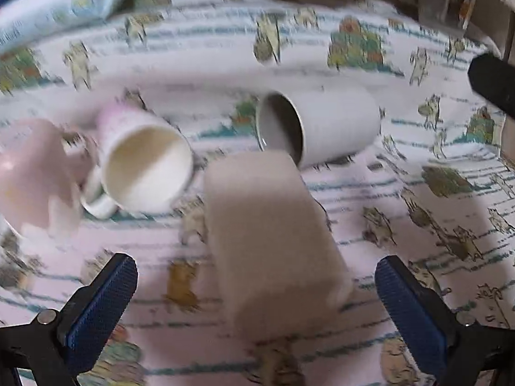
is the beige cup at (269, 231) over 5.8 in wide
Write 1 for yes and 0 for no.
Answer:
0
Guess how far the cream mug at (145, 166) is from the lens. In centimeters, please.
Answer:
27.2 cm.
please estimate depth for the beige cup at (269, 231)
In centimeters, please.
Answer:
14.9 cm.
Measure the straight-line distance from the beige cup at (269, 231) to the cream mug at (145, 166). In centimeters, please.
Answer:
17.4 cm.
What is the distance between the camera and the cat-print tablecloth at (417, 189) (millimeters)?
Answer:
267 mm.
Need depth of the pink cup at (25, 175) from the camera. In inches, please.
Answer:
6.1 in.
